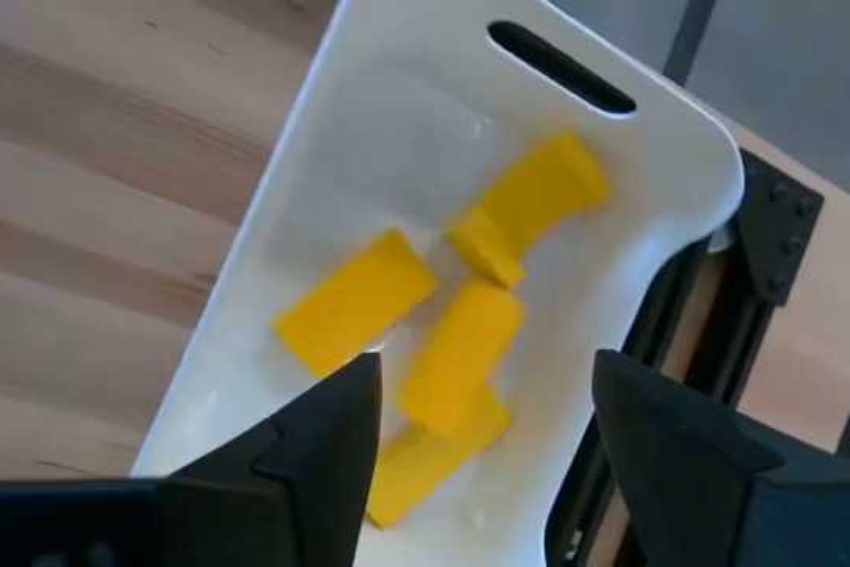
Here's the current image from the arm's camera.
Query: Check this for me: is the yellow bar block located at x=383, y=281 narrower than 5 cm?
Result: Yep.
Query: To land on the white tray located at x=422, y=107, should the yellow bar block located at x=383, y=281 move up or down on screen?
Result: Up.
